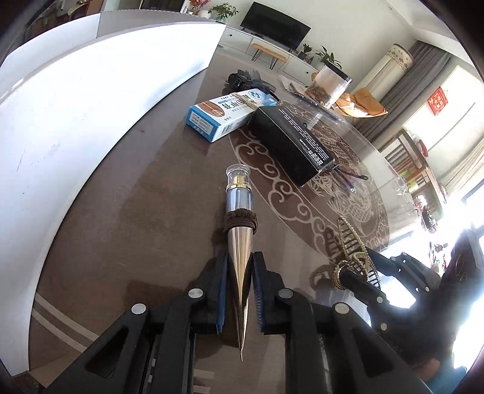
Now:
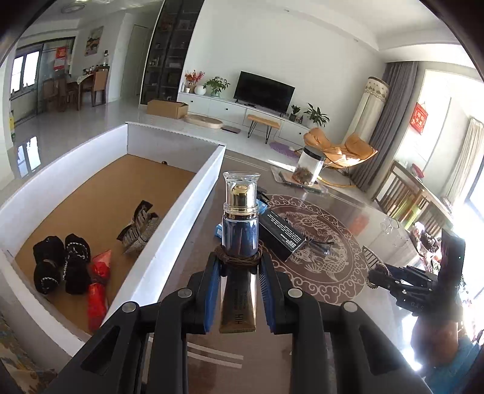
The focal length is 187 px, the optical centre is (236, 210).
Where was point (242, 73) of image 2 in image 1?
[254, 3]
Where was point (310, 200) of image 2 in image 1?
[326, 122]
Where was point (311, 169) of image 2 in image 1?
[330, 91]
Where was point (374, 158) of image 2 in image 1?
[381, 118]
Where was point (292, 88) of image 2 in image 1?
[308, 28]
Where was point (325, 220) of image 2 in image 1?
[345, 149]
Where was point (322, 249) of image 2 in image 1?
[347, 184]
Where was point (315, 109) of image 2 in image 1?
[329, 54]
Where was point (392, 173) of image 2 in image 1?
[397, 139]
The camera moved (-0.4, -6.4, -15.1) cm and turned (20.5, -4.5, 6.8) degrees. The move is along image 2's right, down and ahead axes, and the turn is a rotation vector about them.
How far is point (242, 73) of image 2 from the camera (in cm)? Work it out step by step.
Match in image 1: (254, 3)
Lens distortion: too large to triangulate
Depth by eye ≈ 237.5 cm
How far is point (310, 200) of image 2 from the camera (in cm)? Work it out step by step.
Match in image 1: (326, 122)
Lens distortion: too large to triangulate
Depth by eye ≈ 56.9 cm
